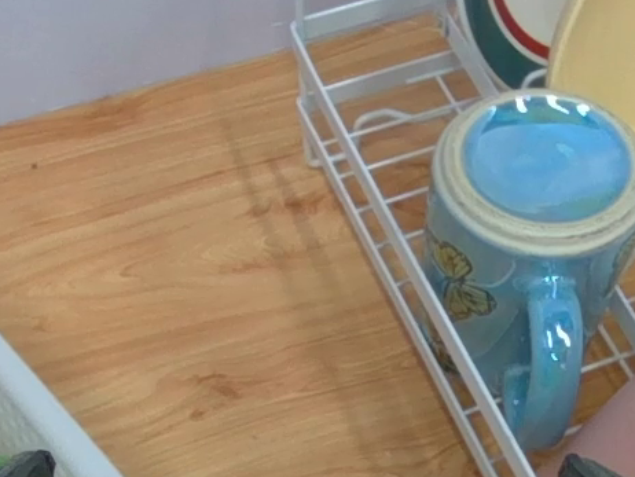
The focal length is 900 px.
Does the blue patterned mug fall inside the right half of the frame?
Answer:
yes
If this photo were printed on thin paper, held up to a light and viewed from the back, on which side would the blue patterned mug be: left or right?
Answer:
left
